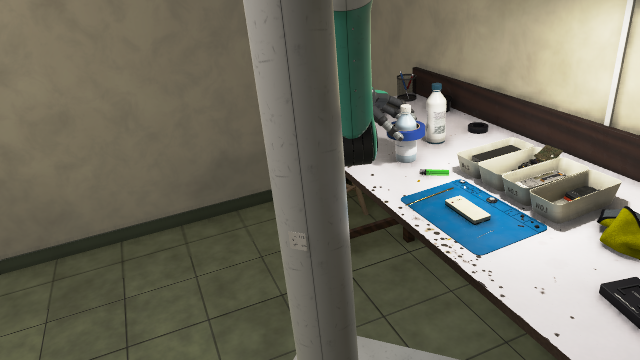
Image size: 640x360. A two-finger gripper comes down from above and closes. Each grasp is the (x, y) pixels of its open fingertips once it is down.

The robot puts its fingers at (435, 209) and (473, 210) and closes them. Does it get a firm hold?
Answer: No

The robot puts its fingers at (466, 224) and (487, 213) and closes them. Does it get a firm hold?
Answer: Yes

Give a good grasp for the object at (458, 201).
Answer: [[453, 217], [480, 206]]

